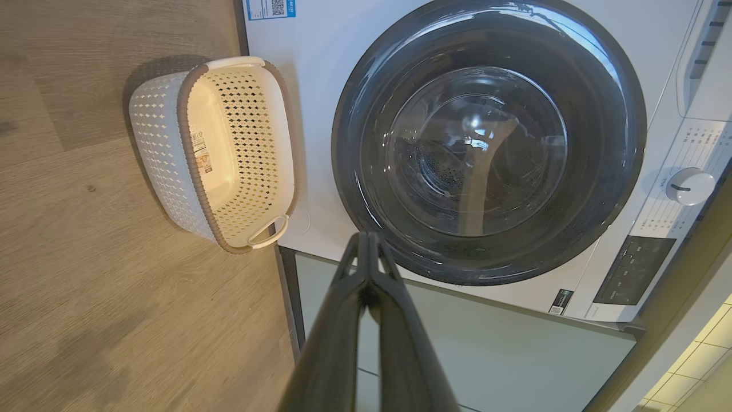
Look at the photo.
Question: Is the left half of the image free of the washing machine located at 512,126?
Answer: Yes.

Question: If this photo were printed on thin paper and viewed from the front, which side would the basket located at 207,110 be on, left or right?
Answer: Left.

